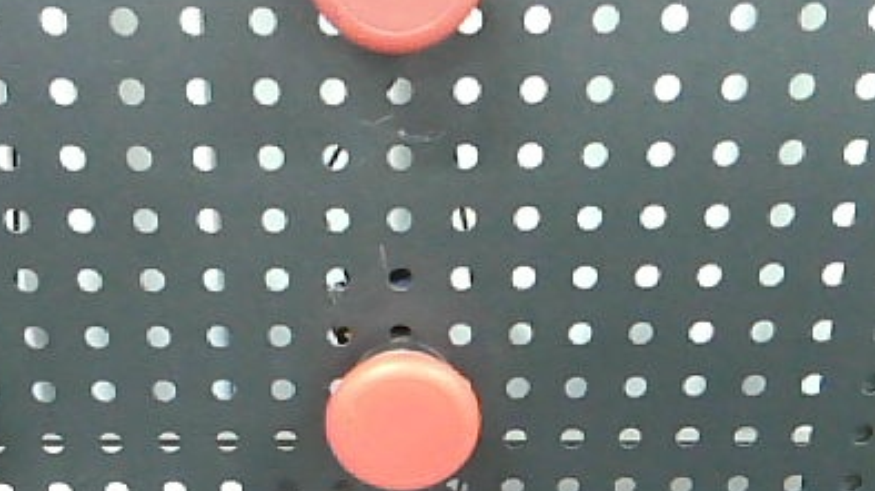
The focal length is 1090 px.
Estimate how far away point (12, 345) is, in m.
0.285
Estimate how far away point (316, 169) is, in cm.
26.7
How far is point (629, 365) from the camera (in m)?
0.290
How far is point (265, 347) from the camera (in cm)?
28.9
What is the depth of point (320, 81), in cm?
25.7
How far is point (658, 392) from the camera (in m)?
0.294
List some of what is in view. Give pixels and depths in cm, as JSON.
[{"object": "black perforated pegboard panel", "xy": [169, 443], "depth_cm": 29.9}]
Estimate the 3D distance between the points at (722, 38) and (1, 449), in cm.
21.4
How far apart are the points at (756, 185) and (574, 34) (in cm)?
6.0
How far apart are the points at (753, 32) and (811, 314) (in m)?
0.075
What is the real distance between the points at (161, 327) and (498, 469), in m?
0.099
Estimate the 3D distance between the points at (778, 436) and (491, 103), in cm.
12.4
